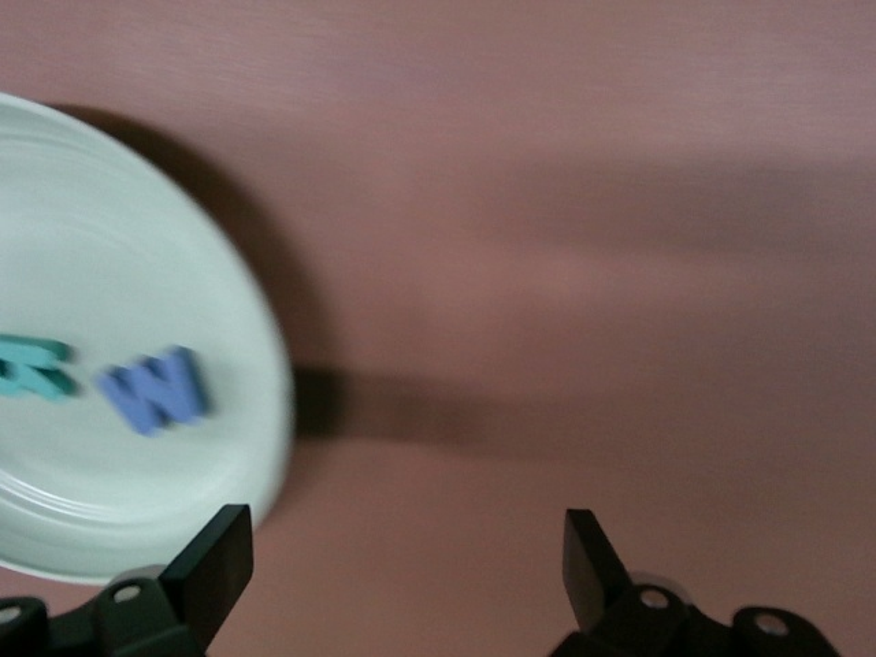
- How far is the mint green plate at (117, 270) from the end effector fingertips? (in inches) No need to be exact.
- 6 inches.
